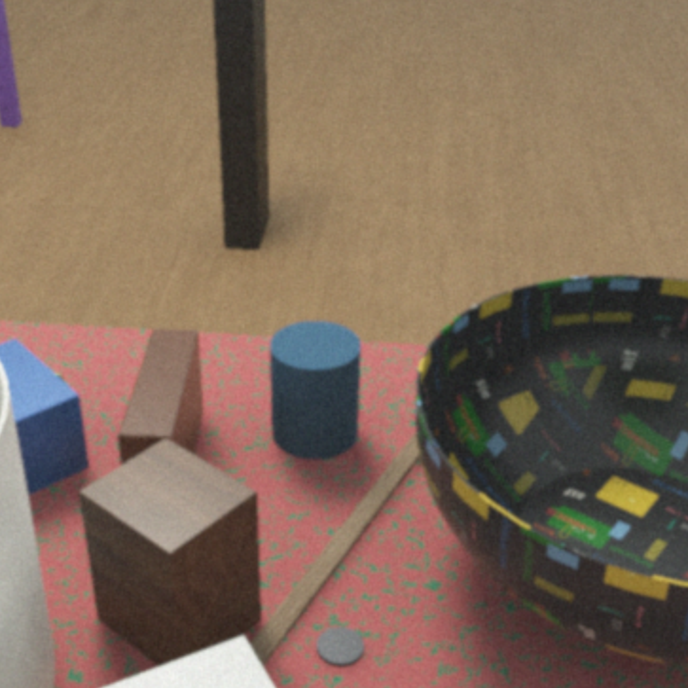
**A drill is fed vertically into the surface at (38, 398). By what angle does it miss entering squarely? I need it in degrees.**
1 degree

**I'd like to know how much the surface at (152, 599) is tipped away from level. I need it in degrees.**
90 degrees

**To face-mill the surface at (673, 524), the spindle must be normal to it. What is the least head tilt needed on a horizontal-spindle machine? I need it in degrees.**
90 degrees

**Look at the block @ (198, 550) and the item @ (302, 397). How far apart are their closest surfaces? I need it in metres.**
0.090 metres

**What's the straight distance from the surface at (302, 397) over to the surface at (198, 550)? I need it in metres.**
0.137 metres

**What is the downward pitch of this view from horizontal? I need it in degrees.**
32 degrees

